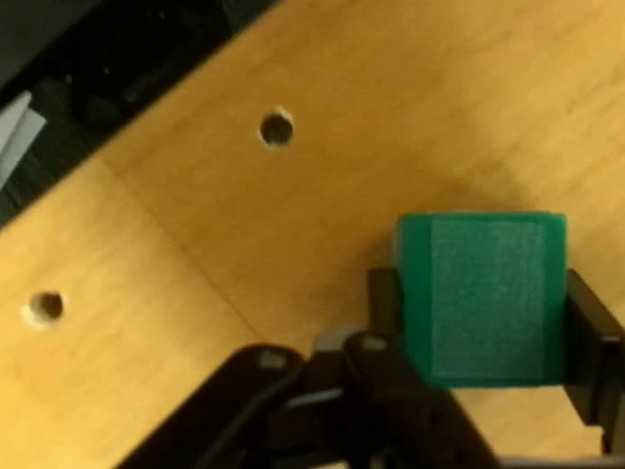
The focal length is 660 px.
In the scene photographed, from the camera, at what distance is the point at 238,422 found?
3.96 inches

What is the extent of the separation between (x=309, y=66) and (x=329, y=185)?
0.032 meters

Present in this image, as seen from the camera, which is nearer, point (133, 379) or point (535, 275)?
point (535, 275)

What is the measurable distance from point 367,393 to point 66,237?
115mm

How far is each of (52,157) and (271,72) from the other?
0.820 metres

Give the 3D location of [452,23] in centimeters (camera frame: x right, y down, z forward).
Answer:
(3.8, -5.6, 17.7)

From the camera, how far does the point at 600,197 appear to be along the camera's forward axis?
0.585 feet

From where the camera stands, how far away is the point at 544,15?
0.175 metres

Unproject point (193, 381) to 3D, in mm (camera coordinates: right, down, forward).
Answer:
(-33, 42, 189)

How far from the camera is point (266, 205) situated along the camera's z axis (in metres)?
0.184

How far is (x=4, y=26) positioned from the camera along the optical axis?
183 mm

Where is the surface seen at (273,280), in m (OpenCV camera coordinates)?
(-0.011, 0.013, 0.186)

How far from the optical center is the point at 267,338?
0.187 meters

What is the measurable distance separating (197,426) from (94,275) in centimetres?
10.0

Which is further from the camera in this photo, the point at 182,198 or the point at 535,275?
the point at 182,198

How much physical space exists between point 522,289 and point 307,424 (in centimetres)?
6.2

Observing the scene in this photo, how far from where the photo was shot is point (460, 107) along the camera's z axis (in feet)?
0.586

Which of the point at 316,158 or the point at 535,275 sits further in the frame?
the point at 316,158

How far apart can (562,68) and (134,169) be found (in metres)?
0.119

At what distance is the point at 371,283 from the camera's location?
0.508 ft

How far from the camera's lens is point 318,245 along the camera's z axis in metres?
0.184
